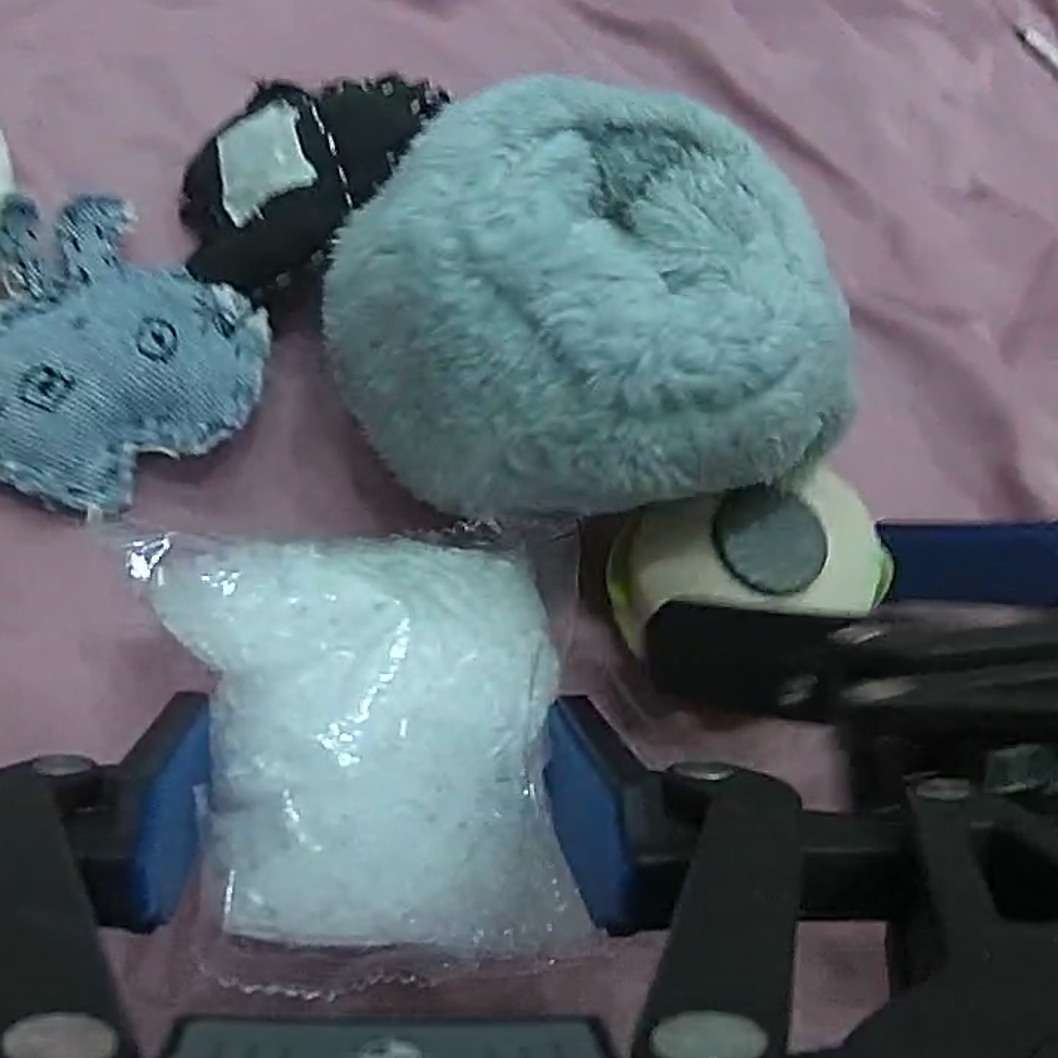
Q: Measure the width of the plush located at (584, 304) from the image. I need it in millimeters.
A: Roughly 91 mm
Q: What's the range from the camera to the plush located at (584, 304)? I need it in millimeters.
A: Roughly 175 mm
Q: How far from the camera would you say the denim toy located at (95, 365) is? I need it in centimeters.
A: Roughly 20.7 cm
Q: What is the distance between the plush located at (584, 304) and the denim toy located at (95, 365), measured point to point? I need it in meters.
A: Roughly 0.093 m
